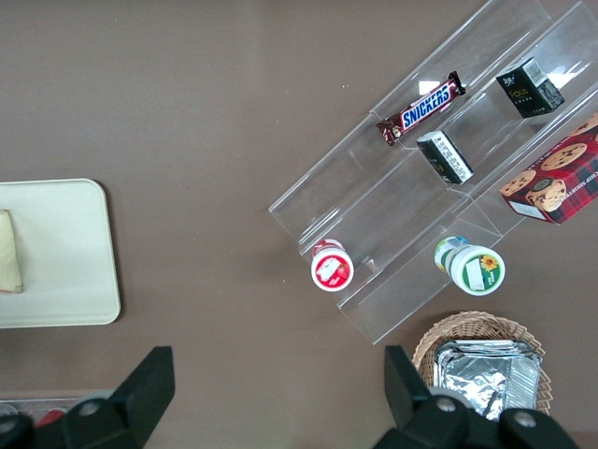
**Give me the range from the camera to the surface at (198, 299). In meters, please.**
~0.656 meters

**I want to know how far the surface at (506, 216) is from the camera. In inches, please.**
~20.5 inches

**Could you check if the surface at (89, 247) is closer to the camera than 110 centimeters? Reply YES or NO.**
YES

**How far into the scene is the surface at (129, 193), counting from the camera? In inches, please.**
~24.7 inches

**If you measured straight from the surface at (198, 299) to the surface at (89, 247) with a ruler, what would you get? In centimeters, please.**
~20.6 centimeters

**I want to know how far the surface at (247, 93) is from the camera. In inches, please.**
~23.4 inches

